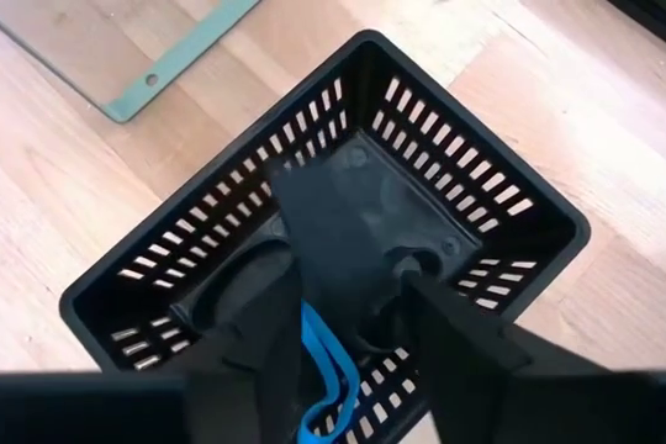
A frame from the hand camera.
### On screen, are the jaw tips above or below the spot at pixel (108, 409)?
Above.

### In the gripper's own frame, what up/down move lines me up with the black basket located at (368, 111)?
Up 1.5 inches.

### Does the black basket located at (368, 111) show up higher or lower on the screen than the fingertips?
Higher.

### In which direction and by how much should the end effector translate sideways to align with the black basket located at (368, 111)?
Right 0.5 inches.

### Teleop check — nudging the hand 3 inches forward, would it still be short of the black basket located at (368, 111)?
Yes.

